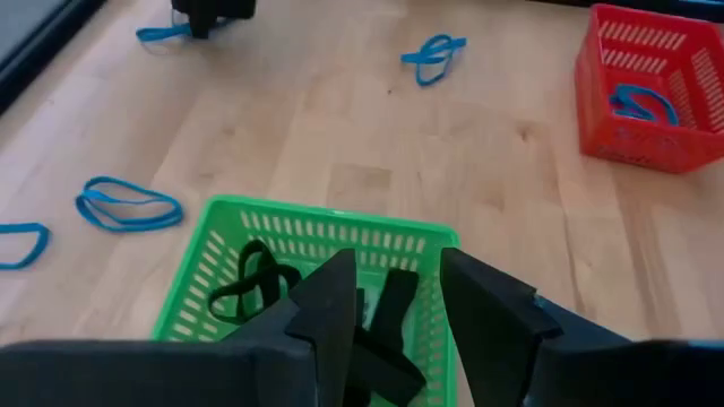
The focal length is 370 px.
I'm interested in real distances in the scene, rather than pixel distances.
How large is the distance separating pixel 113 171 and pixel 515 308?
1.070ft

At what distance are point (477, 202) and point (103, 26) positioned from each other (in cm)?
42.3

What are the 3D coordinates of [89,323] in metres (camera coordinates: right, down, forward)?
(-0.177, 0.075, 0.233)

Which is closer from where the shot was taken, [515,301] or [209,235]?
[515,301]

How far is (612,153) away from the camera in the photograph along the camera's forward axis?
30.7 centimetres

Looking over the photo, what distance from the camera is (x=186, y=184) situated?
290 mm

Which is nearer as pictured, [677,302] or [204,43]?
[677,302]

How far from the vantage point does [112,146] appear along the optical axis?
1.004ft

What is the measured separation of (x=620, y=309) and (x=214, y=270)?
0.272 meters

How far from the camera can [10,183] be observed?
0.283m

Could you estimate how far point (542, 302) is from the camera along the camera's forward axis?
0.236 feet

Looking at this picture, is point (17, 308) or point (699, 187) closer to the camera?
point (17, 308)

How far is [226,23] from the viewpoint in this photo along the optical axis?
395mm

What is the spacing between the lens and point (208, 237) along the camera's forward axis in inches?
8.50

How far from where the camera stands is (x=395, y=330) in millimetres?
220

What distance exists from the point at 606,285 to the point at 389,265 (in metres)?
0.157

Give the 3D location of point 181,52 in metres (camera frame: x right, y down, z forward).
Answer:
(-0.186, -0.157, 0.369)

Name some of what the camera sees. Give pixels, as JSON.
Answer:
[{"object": "black band", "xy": [389, 317]}]
